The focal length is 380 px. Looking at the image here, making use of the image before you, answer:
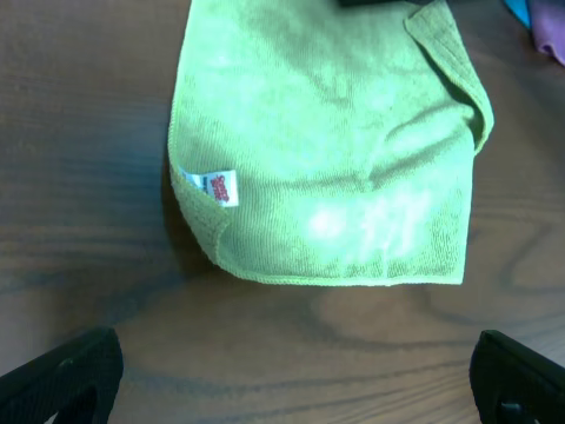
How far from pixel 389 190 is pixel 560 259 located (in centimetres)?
21.6

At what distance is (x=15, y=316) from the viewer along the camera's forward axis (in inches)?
6.70

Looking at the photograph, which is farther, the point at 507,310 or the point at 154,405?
the point at 507,310

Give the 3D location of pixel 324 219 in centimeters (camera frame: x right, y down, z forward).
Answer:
(2.7, 0.5, 24.7)

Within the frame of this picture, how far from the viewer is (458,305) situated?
28.0 centimetres

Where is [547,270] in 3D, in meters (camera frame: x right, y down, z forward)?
(0.241, 0.053, 0.337)

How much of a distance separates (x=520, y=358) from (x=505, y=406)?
0.046 ft

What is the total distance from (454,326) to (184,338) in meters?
0.191

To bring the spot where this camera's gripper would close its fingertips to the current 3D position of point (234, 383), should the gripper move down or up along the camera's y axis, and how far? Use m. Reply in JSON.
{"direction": "down", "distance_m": 0.055}

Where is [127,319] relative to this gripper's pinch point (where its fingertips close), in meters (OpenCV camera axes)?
(-0.077, 0.019, 0.093)

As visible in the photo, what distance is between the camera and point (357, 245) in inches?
9.94

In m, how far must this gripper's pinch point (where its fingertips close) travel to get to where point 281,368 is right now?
0.127

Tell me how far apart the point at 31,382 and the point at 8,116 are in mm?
178

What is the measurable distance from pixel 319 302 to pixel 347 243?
44 millimetres

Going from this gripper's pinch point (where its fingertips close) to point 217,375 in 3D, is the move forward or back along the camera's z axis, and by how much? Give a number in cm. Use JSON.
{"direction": "forward", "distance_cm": 10.1}

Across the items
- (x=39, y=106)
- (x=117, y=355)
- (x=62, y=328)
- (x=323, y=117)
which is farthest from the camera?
(x=323, y=117)

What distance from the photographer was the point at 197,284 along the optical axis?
0.207m

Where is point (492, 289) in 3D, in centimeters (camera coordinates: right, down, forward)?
(16.8, 6.2, 30.0)

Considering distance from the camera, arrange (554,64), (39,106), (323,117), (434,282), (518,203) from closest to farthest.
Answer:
1. (39,106)
2. (434,282)
3. (323,117)
4. (518,203)
5. (554,64)

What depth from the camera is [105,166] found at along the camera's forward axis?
0.680 ft

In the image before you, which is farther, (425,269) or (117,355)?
(425,269)

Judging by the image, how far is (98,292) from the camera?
7.33 inches

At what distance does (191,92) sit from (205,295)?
128mm

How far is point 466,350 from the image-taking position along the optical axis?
26.9cm

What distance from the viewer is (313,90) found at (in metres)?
0.290

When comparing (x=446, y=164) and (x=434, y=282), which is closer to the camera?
(x=434, y=282)

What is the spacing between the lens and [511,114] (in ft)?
1.304
